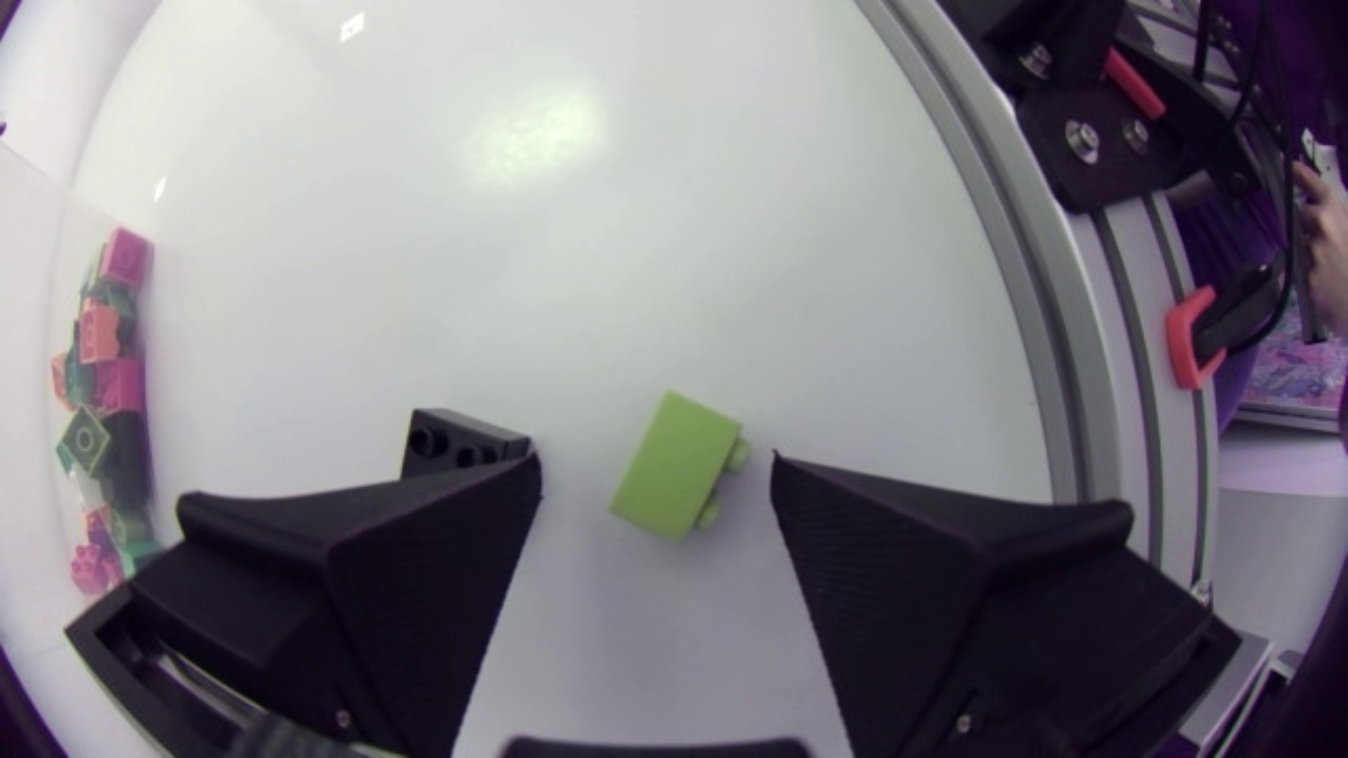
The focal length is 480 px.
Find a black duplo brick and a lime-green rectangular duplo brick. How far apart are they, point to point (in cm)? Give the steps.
Black duplo brick: pixel (464, 443), depth: about 12.1 cm
Lime-green rectangular duplo brick: pixel (679, 464), depth: about 10.4 cm
Gap across the image: about 5.7 cm
Depth gap = 12.1 - 10.4 = 1.7 cm
Distance = sqrt(gap across the image^2 + depth gap^2) = sqrt(5.7^2 + 1.7^2) = 5.9 cm
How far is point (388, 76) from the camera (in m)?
0.162
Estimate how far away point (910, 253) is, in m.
0.136
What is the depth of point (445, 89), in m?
0.158
